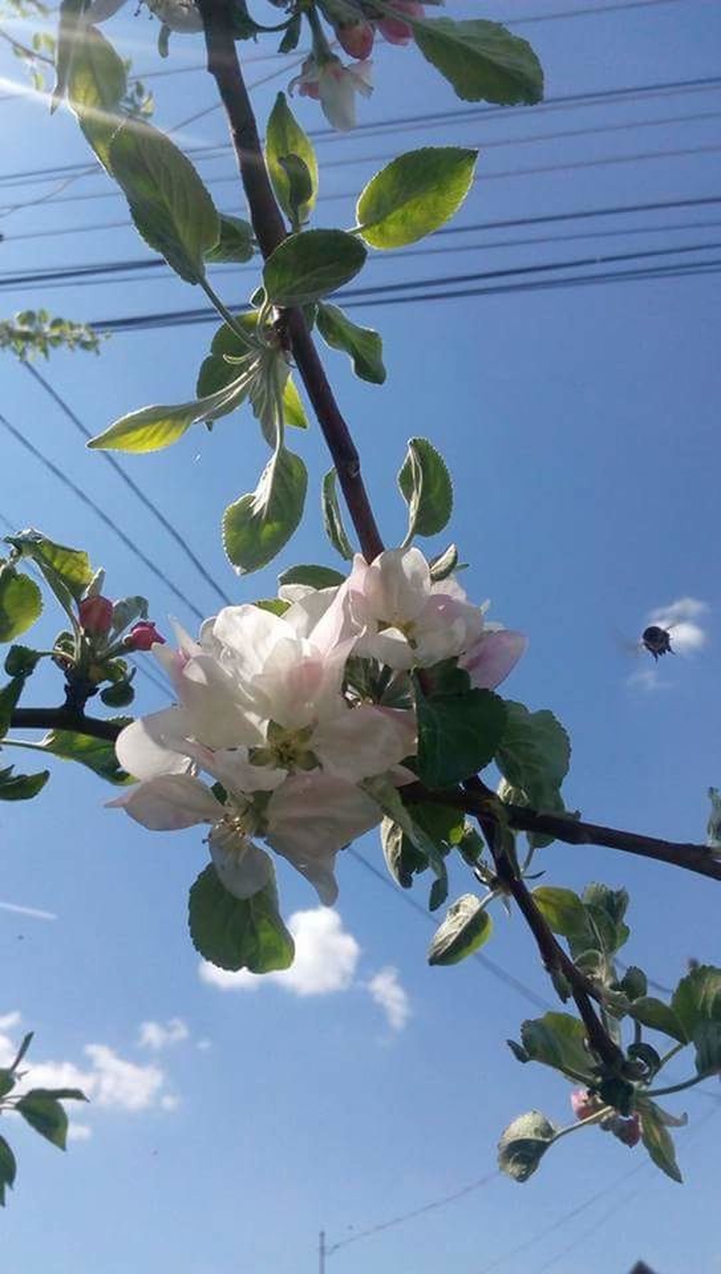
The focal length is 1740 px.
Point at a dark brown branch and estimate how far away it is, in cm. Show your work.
Position in the image: (545, 933)
Endpoints: (465, 784), (619, 1068)
Size in the image = sqrt((619 - 465)^2 + (1068 - 784)^2) = 323 px
Actual size ≈ 8.7 cm
Distance from the camera = focal length * actual size / size in the image = 1740 * 8.7 / 323 = 46.9 cm
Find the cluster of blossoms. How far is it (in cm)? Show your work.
Position in the image: (302, 715)
Endpoints: (150, 827), (457, 588)
Size in the image = sqrt((457 - 150)^2 + (827 - 588)^2) = 389 px
Actual size ≈ 8.3 cm
Distance from the camera = focal length * actual size / size in the image = 1740 * 8.3 / 389 = 37.1 cm
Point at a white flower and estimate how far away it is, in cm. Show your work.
Position in the image: (335, 88)
Endpoints: (300, 68), (355, 101)
Size in the image = sqrt((355 - 300)^2 + (101 - 68)^2) = 64 px
Actual size ≈ 1.9 cm
Distance from the camera = focal length * actual size / size in the image = 1740 * 1.9 / 64 = 51.7 cm
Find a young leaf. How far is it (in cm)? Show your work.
Position in the image: (165, 198)
Endpoints: (126, 125), (203, 278)
Size in the image = sqrt((203 - 126)^2 + (278 - 125)^2) = 171 px
Actual size ≈ 3.8 cm
Distance from the camera = focal length * actual size / size in the image = 1740 * 3.8 / 171 = 38.7 cm
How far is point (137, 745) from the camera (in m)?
0.372
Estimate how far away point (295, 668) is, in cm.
36.9
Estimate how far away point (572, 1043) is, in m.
0.529
